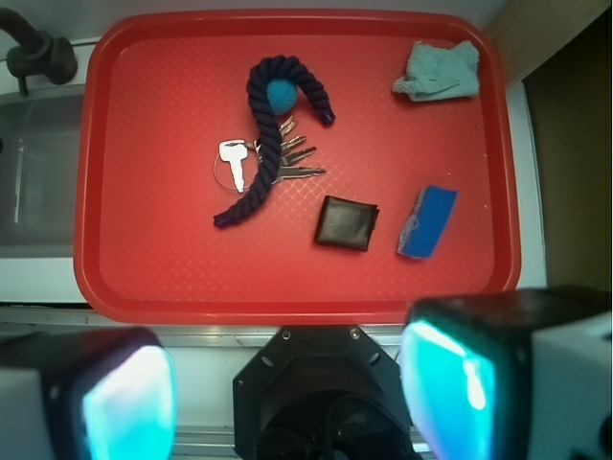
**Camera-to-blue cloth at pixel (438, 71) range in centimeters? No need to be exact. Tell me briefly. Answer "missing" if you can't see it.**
The depth is 29 cm.

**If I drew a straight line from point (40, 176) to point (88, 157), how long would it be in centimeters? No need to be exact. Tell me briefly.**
approx 6 cm

